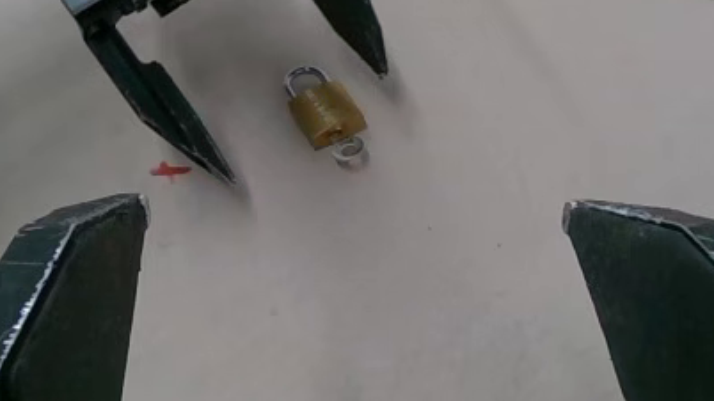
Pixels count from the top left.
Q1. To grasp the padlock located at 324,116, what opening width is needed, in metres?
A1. 0.023 metres

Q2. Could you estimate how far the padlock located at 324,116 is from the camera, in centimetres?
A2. 26.9 centimetres from the camera.

